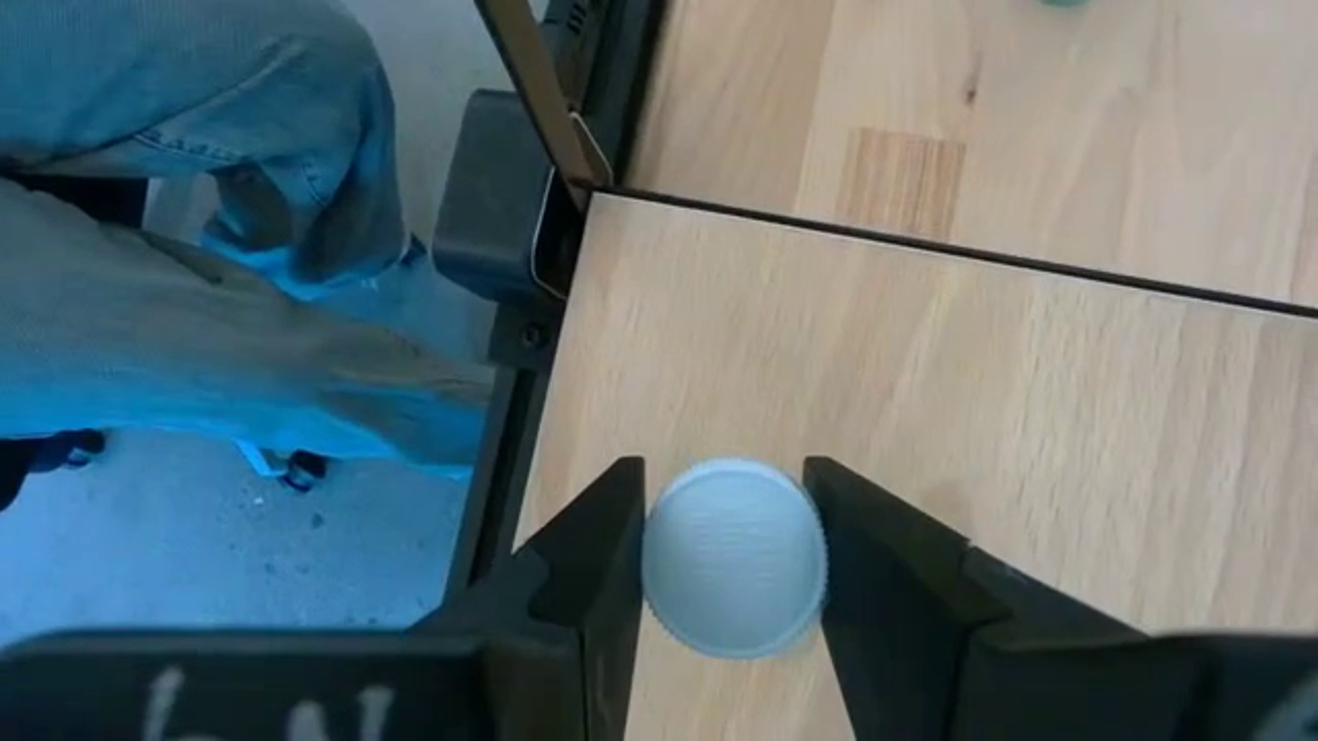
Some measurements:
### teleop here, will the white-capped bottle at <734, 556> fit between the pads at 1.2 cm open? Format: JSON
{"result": false}

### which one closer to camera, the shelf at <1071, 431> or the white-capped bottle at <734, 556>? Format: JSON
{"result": "white-capped bottle"}

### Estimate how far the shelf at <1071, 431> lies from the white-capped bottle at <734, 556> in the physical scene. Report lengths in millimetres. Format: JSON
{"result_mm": 101}

